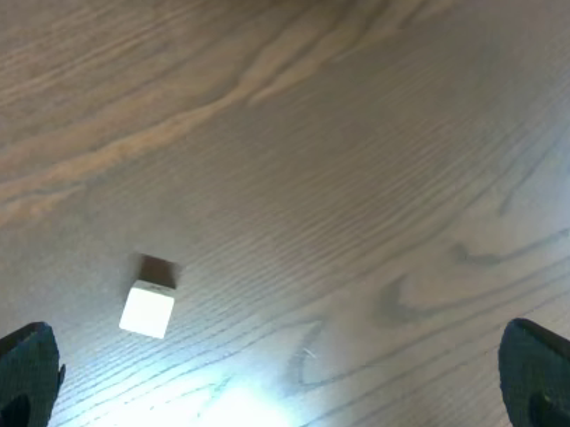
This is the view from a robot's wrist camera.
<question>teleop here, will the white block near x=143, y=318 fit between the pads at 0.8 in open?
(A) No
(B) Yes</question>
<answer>A</answer>
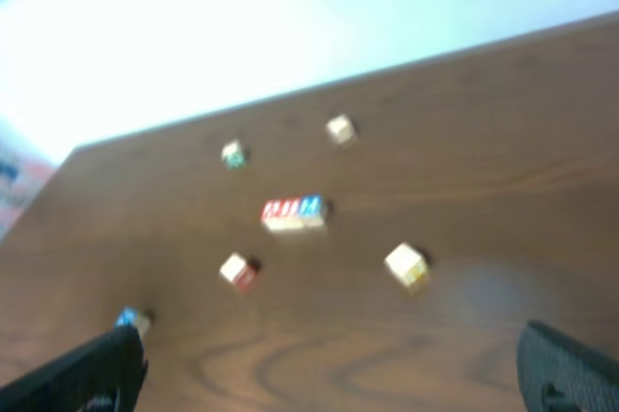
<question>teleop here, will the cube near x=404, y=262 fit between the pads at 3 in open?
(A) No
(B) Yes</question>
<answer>B</answer>
